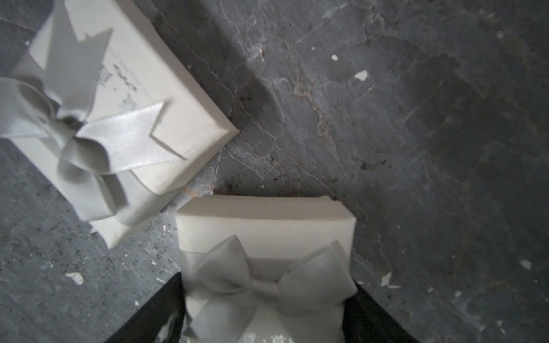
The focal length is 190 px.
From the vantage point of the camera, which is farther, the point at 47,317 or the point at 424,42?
the point at 47,317

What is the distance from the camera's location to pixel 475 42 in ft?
0.30

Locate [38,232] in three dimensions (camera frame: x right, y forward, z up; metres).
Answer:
(-0.151, 0.127, -0.038)

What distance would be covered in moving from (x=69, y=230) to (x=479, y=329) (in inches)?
10.35

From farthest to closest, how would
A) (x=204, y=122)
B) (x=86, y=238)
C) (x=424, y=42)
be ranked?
(x=86, y=238), (x=424, y=42), (x=204, y=122)

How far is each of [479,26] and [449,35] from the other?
0.042 feet

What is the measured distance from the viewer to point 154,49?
0.228ft

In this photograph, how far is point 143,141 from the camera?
7.2 cm

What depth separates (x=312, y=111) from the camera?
0.10m

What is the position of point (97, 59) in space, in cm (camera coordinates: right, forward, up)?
(-6.0, 6.9, 3.8)

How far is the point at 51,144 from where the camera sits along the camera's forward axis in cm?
7.2

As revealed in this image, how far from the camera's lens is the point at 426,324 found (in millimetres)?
118

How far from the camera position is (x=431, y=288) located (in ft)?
0.37

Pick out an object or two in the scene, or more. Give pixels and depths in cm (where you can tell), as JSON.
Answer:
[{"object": "white bowed box", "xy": [264, 225]}, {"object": "dark table", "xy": [416, 149], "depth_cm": 10.1}]

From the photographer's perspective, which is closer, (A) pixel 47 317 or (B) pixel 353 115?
(B) pixel 353 115

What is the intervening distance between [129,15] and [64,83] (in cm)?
3.3

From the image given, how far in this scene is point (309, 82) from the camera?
9.9cm

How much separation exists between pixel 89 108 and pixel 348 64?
11.3 centimetres
